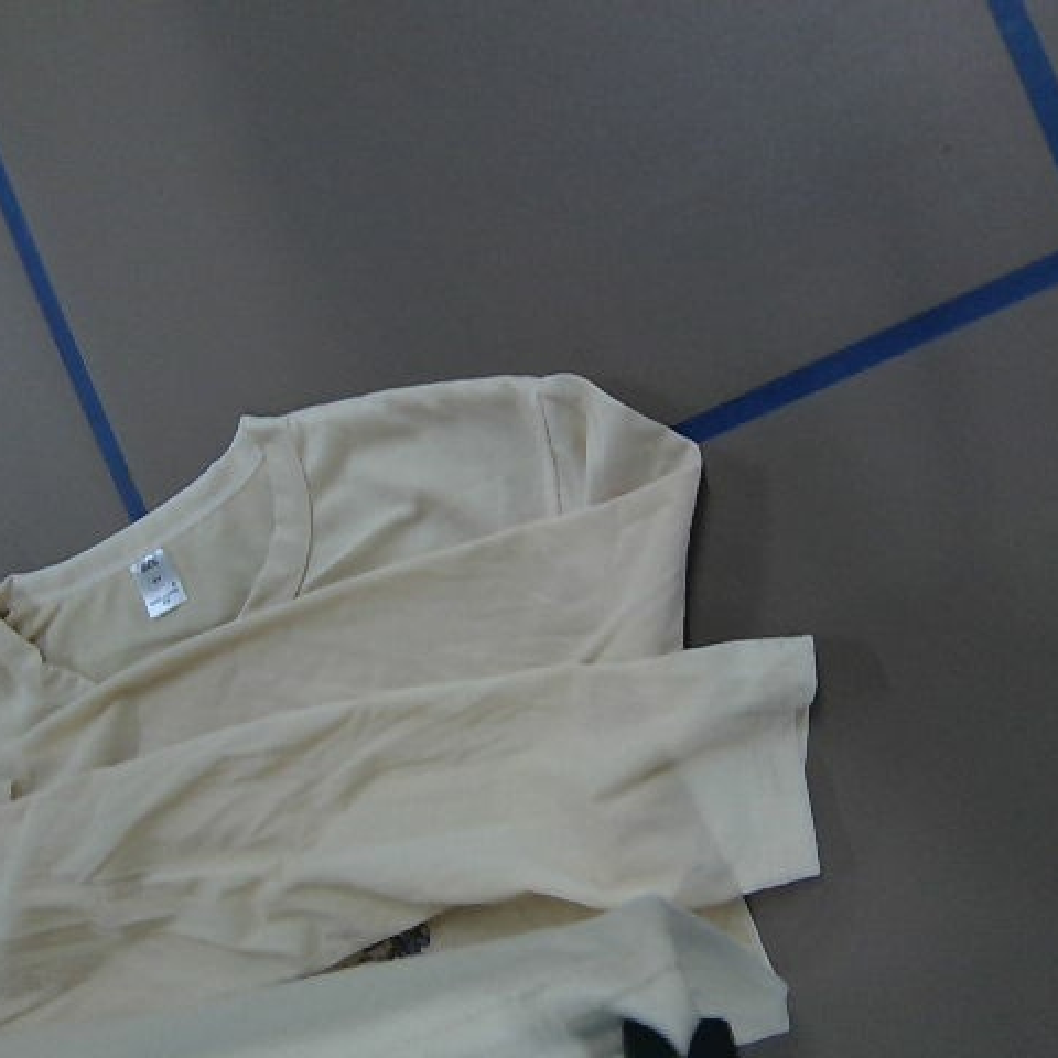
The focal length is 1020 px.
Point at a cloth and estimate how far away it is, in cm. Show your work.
Position in the image: (422, 699)
Opposite edges: (290, 415), (370, 942)
Apparent span = sqrt((370 - 290)^2 + (942 - 415)^2) = 533 px
True span ≈ 22.6 cm
Depth = focal length * true span / apparent span = 1020 * 22.6 / 533 = 43.2 cm
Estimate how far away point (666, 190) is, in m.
0.373
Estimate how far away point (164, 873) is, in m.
0.464
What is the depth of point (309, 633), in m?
0.422
